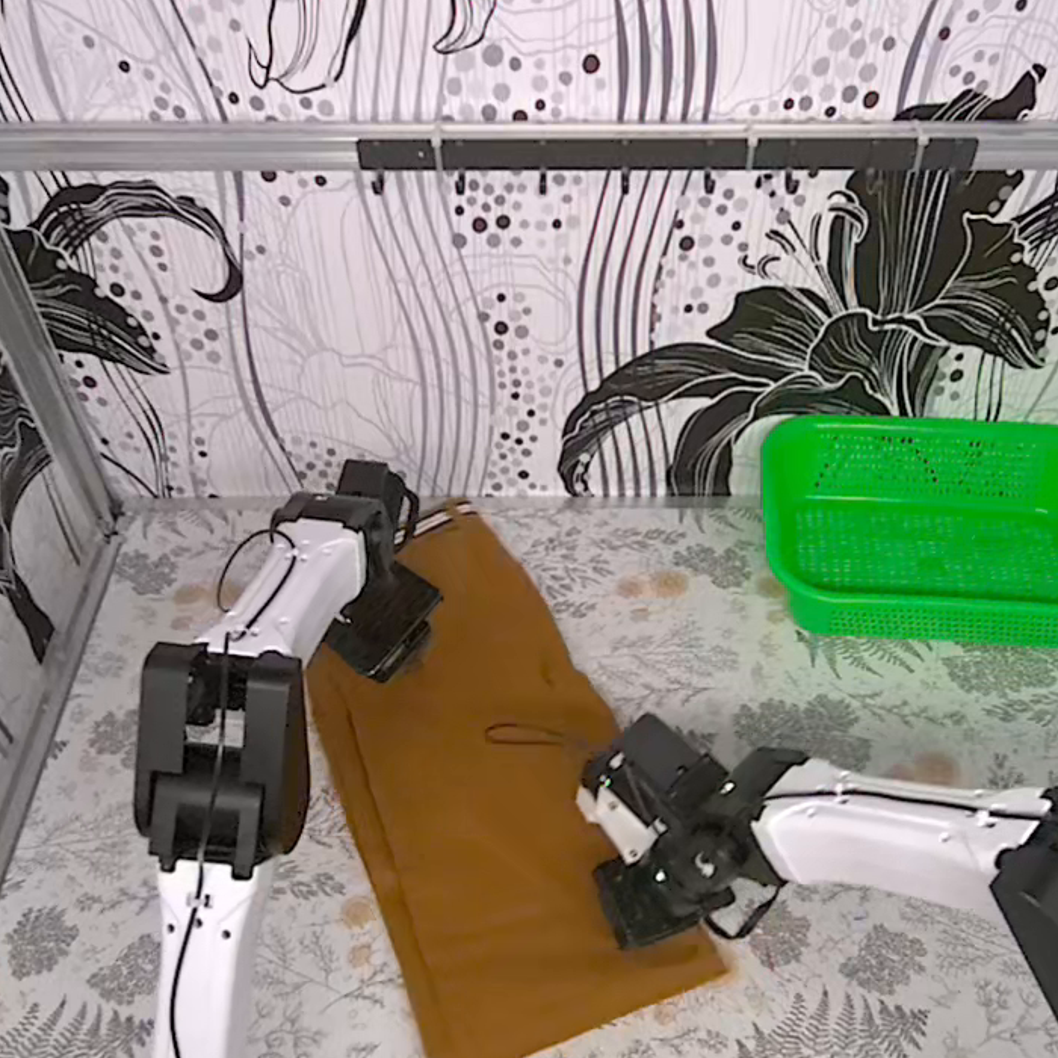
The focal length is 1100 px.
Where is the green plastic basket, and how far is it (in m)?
(886, 531), 1.211 m
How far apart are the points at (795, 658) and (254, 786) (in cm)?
61.0
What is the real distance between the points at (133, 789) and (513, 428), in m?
0.649
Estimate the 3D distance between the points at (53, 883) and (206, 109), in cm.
67.4
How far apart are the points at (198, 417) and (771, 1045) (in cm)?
84.6
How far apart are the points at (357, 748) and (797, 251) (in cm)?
62.1
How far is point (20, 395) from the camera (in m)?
1.108
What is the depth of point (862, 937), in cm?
91.8
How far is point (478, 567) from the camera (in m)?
1.151
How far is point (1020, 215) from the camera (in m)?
1.021
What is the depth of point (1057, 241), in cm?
103.8
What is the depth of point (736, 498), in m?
1.278
